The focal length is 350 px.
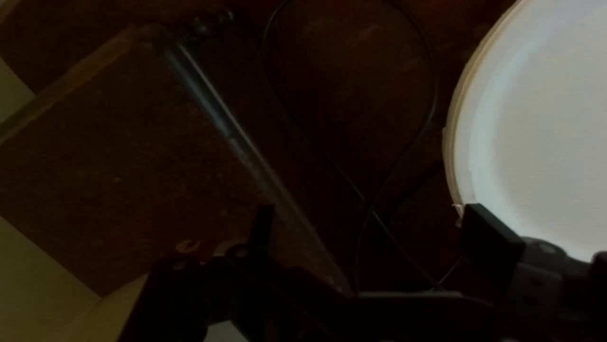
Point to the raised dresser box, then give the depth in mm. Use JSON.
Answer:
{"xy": [118, 181], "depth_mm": 252}

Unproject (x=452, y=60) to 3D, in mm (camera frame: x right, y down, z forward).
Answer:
(122, -93, 288)

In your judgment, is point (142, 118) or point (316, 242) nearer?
point (142, 118)

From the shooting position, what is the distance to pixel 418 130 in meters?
0.329

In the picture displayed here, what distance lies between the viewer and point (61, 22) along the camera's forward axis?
32.7 cm

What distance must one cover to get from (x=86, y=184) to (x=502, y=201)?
0.318m

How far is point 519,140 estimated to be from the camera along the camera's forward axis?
0.854 ft

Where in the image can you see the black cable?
[434, 90]

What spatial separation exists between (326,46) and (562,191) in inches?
8.81

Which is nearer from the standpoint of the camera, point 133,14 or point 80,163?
point 80,163

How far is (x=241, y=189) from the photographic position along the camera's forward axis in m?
0.236

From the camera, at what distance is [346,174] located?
14.53 inches

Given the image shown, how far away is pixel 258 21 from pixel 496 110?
20.0cm

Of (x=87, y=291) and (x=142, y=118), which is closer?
(x=142, y=118)

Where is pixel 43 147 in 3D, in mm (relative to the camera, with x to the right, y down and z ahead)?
(-185, -18, 247)

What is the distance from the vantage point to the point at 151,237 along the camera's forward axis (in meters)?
0.279

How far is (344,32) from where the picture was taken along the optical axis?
0.950ft

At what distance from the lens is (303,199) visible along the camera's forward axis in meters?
0.262

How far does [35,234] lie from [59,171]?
8.8 cm
